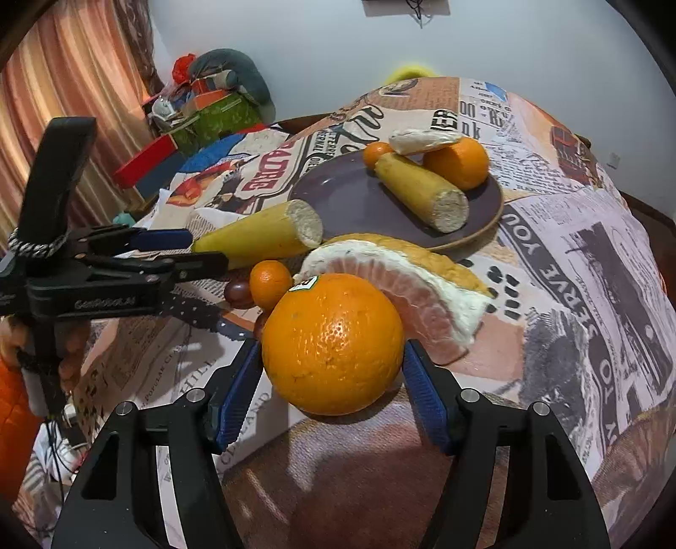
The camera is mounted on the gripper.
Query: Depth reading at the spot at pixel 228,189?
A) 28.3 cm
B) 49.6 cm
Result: A
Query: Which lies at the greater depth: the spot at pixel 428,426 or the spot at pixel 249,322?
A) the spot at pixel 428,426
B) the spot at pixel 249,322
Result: B
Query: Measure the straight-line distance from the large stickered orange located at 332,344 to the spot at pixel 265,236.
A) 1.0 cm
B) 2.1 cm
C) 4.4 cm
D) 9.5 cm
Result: D
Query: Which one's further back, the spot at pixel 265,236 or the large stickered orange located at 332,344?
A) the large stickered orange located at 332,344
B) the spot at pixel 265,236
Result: B
